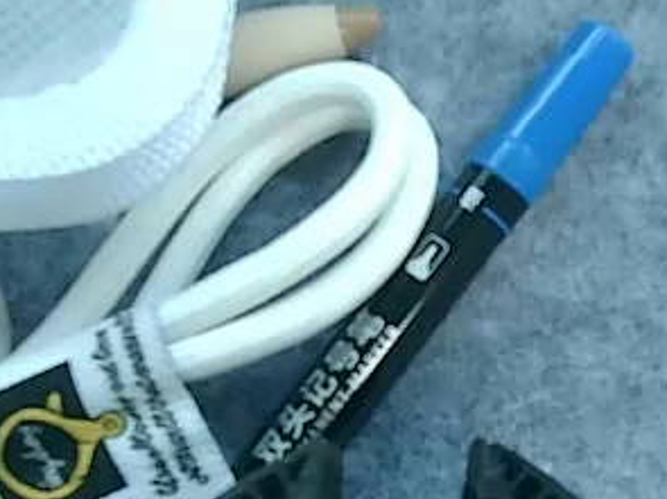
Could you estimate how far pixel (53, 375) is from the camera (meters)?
0.122 meters

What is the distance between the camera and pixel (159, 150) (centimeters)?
11.7 centimeters

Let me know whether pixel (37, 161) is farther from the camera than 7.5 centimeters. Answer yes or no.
Yes

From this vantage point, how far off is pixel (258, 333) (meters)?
0.123 meters

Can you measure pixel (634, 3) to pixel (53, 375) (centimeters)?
9.2 centimeters

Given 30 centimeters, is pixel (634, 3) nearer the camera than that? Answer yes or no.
Yes

